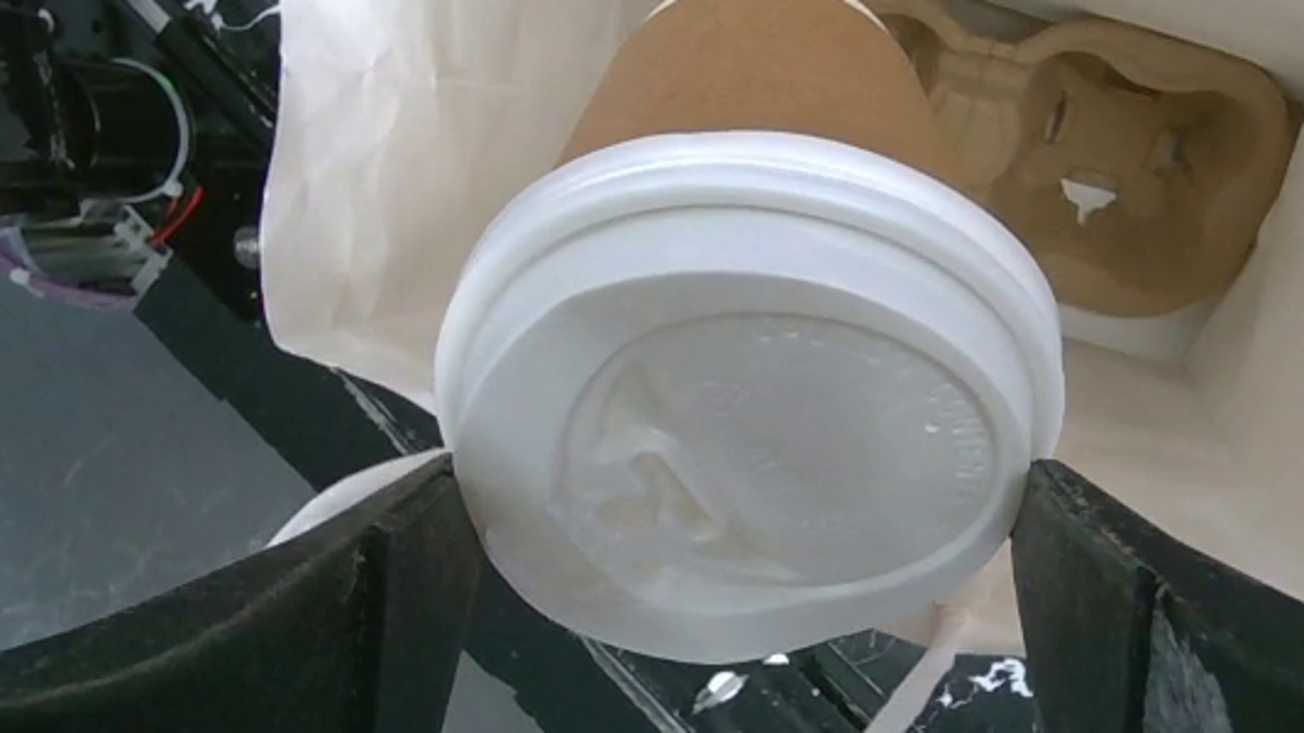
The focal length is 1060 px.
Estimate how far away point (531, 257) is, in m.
0.12
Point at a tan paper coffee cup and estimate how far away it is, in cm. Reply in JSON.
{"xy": [758, 54], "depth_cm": 15.8}
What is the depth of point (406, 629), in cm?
11.6
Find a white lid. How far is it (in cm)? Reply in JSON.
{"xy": [750, 379], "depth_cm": 12.9}
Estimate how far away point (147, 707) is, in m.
0.07
